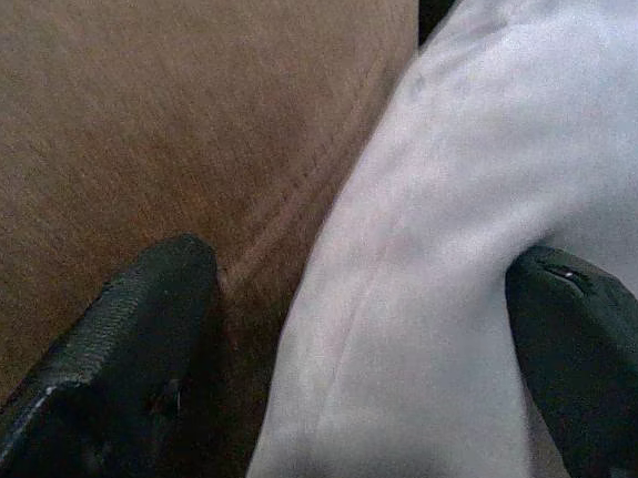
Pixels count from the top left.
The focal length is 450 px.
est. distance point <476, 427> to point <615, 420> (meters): 0.024
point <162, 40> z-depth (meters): 0.112
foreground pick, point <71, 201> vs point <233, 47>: point <71, 201>
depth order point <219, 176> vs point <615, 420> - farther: point <219, 176>
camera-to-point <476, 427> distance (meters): 0.086
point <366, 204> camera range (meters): 0.104
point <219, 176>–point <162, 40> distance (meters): 0.037
